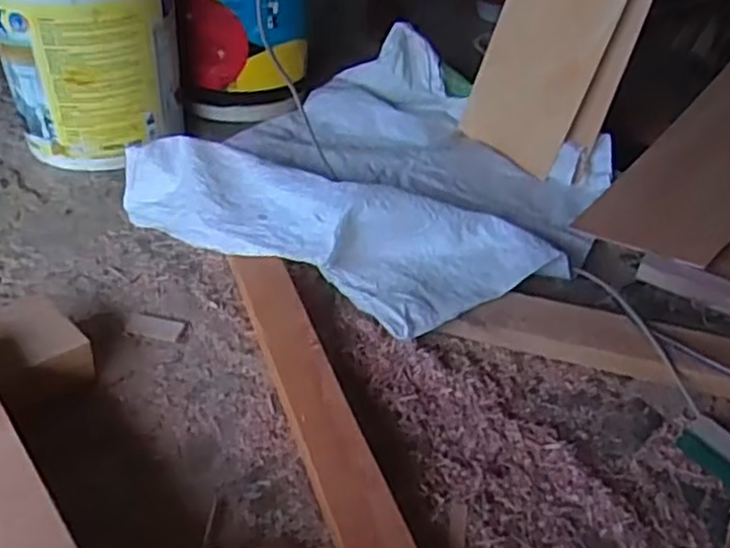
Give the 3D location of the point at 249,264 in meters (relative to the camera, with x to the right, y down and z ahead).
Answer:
(-0.154, -0.013, 1.002)

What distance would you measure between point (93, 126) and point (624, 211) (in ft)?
2.76

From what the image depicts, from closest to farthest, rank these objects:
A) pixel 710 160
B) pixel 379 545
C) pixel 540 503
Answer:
pixel 379 545 → pixel 540 503 → pixel 710 160

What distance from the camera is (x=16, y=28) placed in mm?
1103

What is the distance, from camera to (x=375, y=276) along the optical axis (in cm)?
101.2

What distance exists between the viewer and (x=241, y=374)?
88.4 centimetres

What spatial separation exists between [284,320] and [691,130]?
72.5cm

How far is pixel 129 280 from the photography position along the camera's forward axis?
3.347ft

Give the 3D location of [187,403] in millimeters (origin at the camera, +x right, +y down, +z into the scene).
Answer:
(-200, 147, 849)

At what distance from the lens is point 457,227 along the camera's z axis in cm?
103.7

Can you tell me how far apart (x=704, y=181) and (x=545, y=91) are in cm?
34.8

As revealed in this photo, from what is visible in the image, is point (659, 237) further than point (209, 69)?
No

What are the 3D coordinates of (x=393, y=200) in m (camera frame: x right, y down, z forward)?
(0.039, -0.098, 1.009)

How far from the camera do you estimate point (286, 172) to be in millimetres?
1035

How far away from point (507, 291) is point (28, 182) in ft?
2.56

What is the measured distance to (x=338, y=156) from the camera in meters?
1.25

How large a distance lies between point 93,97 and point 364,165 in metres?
0.44

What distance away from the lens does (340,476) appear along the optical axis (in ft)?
2.37

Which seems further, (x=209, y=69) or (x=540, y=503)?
(x=209, y=69)

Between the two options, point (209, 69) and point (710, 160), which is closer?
point (710, 160)

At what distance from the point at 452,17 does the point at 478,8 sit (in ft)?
0.27

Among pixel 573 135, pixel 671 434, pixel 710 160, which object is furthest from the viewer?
pixel 573 135

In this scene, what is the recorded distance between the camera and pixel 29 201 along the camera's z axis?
1.17 metres
